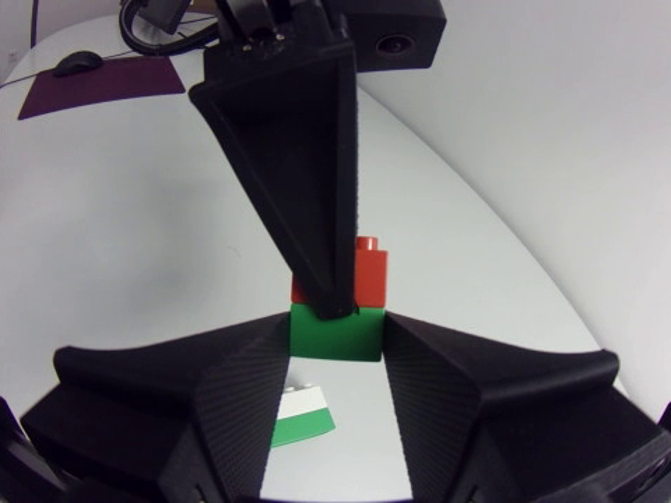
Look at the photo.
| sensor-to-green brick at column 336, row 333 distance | 4 inches |
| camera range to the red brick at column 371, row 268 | 4 inches |
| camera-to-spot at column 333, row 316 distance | 4 inches |
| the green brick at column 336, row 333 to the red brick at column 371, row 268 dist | 1 inch |
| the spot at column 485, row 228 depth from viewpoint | 22 inches |
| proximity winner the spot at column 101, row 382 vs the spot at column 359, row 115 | The spot at column 101, row 382 |
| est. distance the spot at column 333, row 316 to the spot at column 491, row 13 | 30 inches |
